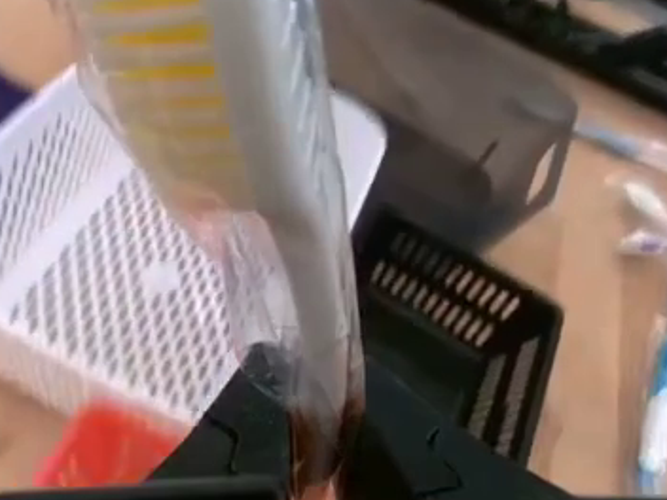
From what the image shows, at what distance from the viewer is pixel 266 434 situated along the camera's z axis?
0.071 meters

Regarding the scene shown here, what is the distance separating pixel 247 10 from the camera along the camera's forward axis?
0.065m

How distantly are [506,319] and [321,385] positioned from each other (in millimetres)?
277

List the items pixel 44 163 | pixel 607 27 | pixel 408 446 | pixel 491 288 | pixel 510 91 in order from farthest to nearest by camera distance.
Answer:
pixel 607 27 → pixel 510 91 → pixel 491 288 → pixel 44 163 → pixel 408 446

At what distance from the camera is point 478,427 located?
32.0cm

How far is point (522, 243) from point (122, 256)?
269 mm

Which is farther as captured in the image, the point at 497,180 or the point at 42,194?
the point at 497,180

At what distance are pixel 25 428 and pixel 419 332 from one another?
8.45 inches

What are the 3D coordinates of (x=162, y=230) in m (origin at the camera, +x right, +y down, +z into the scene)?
(-0.097, -0.011, 0.337)

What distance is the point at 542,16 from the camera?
60.8cm

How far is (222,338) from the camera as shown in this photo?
31.0cm

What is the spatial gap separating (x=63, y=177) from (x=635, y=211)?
42.2 centimetres

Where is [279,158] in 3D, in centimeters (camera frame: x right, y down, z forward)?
(-0.7, -1.1, 7.2)

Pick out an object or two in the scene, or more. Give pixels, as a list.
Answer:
- wrapped toothbrush (205,101)

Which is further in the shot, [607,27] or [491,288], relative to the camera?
[607,27]

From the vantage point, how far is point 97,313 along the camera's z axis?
0.293 metres

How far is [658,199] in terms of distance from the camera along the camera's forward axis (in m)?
0.493

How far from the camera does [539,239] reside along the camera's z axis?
44.8 cm
